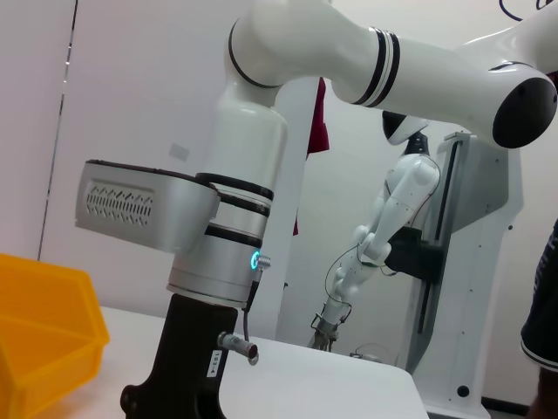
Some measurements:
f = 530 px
Euclidean distance the surface at x=386, y=357 to the surface at x=76, y=37 (cm) = 204.3
Euclidean distance the surface at x=35, y=78 to the surface at x=452, y=289 (cm) = 163.5
Euclidean distance the surface at x=12, y=152 to the surface at x=88, y=35 (cm) = 23.1
more distant of the surface at x=452, y=289 / the surface at x=35, y=78 = surface at x=452, y=289
depth reading for the surface at x=88, y=35 (cm) = 86.1
the surface at x=309, y=355 distance to camera (cm) = 76.4
lens-to-surface at x=12, y=152 distance (cm) = 76.9
